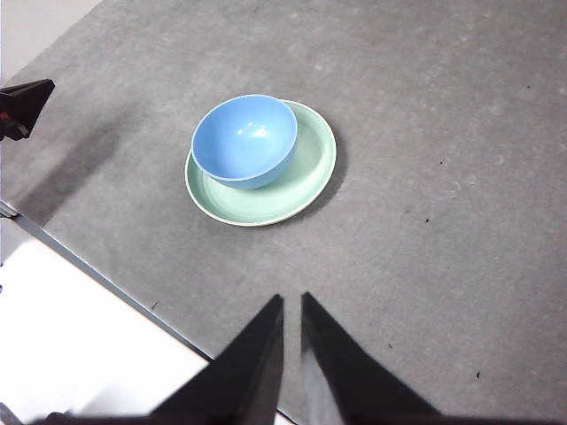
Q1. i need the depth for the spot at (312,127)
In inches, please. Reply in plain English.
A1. Along the camera's viewing axis, the spot at (312,127) is 21.1 inches out.

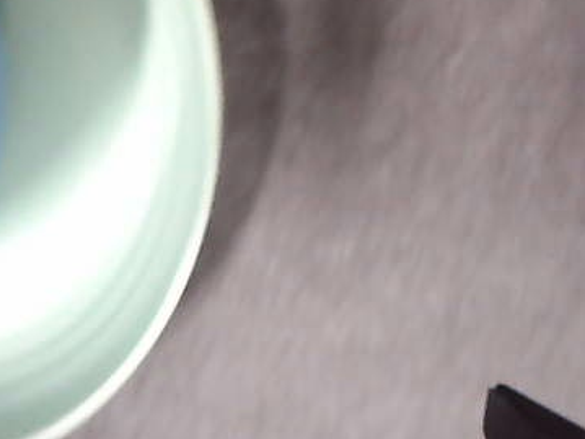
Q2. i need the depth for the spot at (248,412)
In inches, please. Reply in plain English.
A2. Along the camera's viewing axis, the spot at (248,412) is 8.3 inches out.

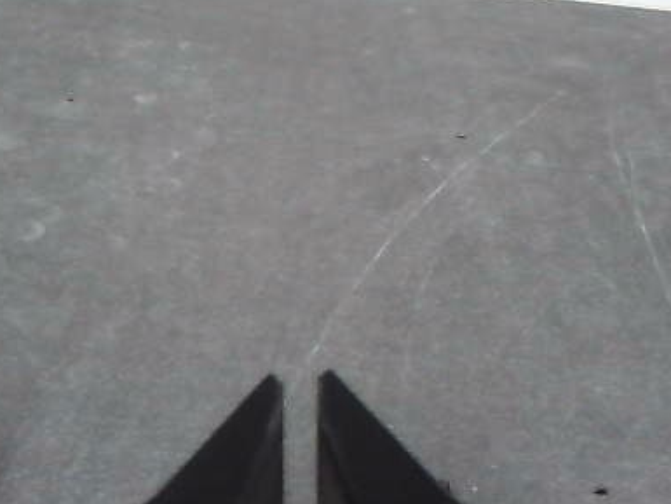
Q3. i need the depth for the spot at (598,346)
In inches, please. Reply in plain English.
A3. Along the camera's viewing axis, the spot at (598,346) is 13.1 inches out.

